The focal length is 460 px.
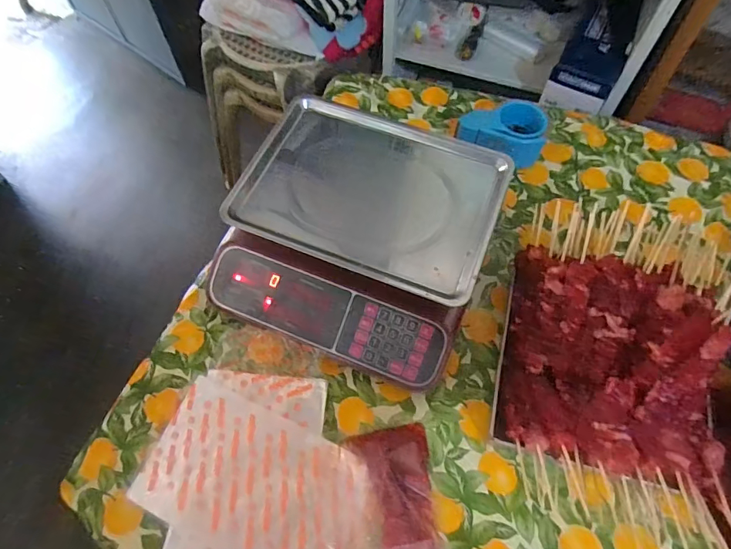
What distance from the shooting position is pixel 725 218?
690 mm

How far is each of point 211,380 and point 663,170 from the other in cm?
75.2

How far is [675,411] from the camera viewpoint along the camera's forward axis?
482 mm

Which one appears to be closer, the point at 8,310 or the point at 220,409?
the point at 220,409

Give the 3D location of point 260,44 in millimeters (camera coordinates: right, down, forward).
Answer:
(-238, -520, 1039)

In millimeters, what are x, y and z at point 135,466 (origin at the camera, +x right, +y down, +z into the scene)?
(-272, 227, 544)

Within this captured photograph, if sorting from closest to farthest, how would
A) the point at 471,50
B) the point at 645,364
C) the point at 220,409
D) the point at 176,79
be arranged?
the point at 645,364, the point at 220,409, the point at 471,50, the point at 176,79

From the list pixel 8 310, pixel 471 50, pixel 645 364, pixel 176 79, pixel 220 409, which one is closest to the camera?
pixel 645 364

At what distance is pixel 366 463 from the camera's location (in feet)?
1.765

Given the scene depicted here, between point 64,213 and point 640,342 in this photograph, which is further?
point 64,213

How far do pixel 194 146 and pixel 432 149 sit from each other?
4.477ft

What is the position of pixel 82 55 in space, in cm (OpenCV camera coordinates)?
(-115.5, -89.4, 187.4)

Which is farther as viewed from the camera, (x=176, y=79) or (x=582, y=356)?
(x=176, y=79)

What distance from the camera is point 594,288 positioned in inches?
20.48

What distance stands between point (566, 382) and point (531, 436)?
7.7cm

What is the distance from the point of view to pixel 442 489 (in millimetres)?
536

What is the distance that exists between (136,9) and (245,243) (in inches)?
59.56

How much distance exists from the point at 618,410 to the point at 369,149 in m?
0.435

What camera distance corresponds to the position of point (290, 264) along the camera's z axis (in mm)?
585

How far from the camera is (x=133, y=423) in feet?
1.864

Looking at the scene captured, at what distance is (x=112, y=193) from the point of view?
1551 mm

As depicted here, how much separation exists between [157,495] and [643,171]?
2.728 ft

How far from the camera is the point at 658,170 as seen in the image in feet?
2.421
